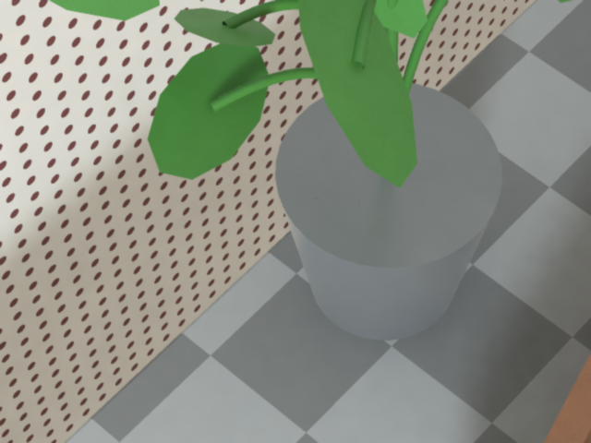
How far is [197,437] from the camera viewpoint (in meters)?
0.774

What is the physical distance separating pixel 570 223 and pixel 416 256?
0.428 ft

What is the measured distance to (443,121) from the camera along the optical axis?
0.760 meters

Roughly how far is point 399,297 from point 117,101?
1.009 ft

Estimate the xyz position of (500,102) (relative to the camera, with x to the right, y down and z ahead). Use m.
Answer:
(0.097, -0.056, 0.867)

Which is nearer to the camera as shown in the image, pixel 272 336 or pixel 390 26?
pixel 390 26

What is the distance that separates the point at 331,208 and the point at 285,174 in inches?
0.96

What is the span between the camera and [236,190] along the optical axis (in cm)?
119.5

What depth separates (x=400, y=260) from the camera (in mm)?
723

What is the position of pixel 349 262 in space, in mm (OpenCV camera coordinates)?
(21, 16, 725)

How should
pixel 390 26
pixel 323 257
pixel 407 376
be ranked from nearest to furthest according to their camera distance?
pixel 390 26 < pixel 323 257 < pixel 407 376

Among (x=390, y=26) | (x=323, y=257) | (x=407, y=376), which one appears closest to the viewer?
(x=390, y=26)

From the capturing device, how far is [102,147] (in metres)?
1.025

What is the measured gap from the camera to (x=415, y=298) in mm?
757

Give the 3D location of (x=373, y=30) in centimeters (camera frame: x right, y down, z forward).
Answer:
(2.1, -5.2, 50.3)

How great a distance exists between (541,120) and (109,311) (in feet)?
1.269

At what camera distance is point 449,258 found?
0.730 meters

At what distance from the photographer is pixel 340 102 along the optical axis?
0.482 meters

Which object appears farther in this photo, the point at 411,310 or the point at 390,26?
the point at 411,310

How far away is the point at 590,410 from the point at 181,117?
198 mm

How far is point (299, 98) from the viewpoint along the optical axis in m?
1.187

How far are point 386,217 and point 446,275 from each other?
37 mm
